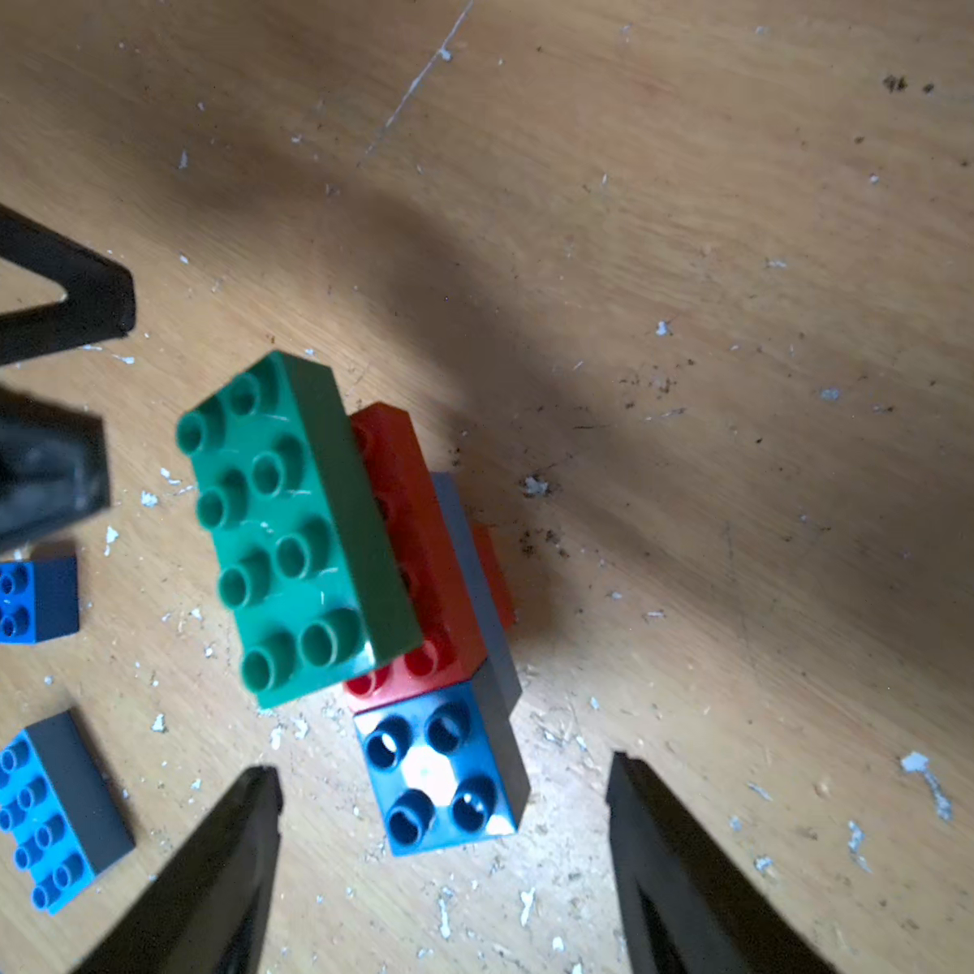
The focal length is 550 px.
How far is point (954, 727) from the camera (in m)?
0.14
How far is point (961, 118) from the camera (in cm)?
13.7
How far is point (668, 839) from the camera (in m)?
0.07
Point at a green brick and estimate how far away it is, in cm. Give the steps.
Position in the image: (309, 583)
Edges: (236, 376), (340, 682)
Apparent size = sqrt((340 - 236)^2 + (682 - 376)^2) = 323 px
True size: about 6.1 cm
Distance from the camera = focal length * true size / apparent size = 550 * 6.1 / 323 = 10.4 cm
